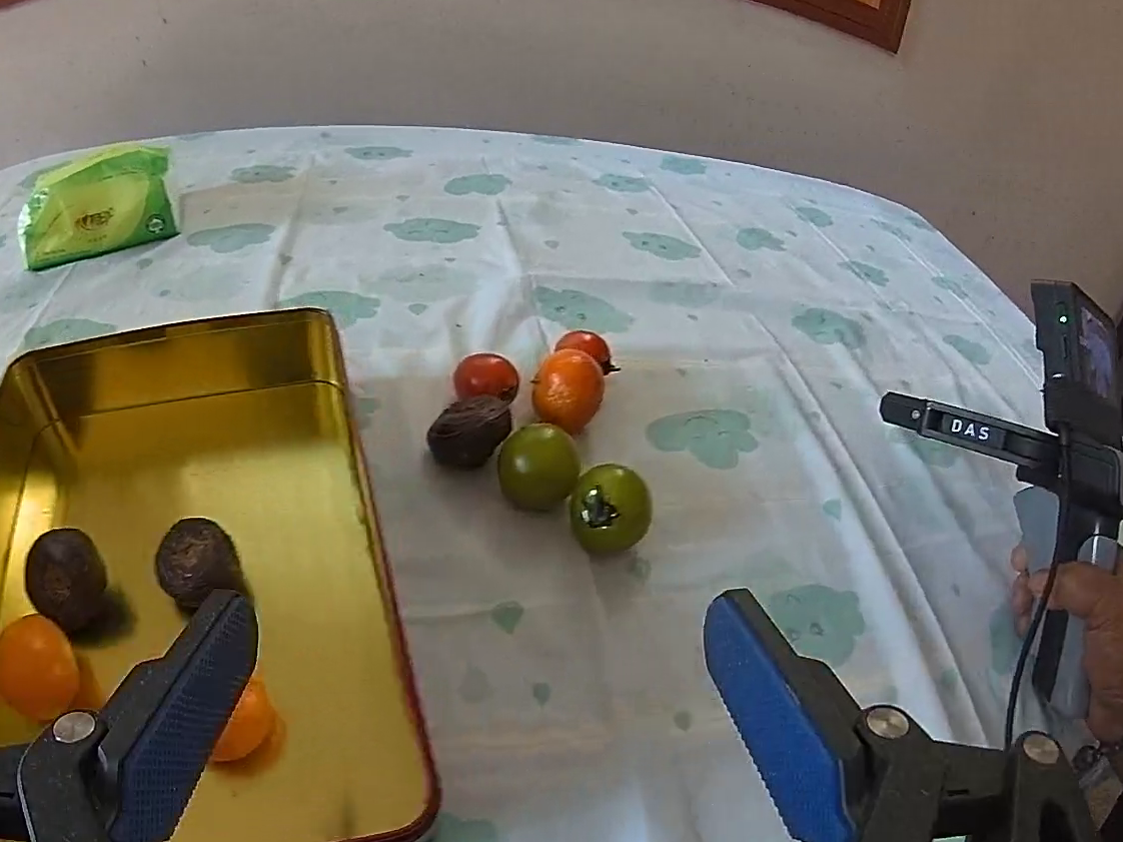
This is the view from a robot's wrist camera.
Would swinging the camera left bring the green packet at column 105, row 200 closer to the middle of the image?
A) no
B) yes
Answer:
B
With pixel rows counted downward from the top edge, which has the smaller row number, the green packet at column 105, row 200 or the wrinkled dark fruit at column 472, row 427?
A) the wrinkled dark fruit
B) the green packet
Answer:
B
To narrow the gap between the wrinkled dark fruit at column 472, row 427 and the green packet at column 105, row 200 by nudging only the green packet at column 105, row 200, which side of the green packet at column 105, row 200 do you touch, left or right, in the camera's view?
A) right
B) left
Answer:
B
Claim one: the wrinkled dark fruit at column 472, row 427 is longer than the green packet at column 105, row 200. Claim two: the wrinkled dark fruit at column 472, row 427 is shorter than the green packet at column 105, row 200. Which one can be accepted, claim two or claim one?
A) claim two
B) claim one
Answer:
A
